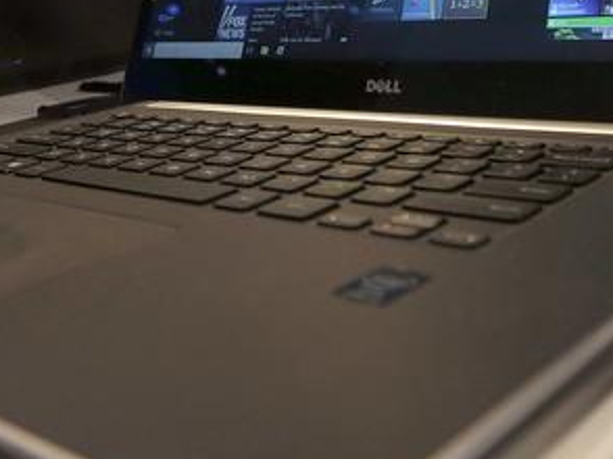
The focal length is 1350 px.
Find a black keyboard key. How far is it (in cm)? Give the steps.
Pixel: (142, 184)
Opposite edges: (51, 174), (228, 192)
Apparent size = √((228 - 51)² + (192 - 174)²) = 178 px
True size ≈ 7.3 cm
Depth = focal length · true size / apparent size = 1350 · 7.3 / 178 = 55.4 cm
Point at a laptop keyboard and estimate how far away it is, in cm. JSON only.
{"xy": [313, 174], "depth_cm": 54.4}
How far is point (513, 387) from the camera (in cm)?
37.7
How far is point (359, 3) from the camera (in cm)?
69.0
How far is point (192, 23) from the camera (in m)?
0.762
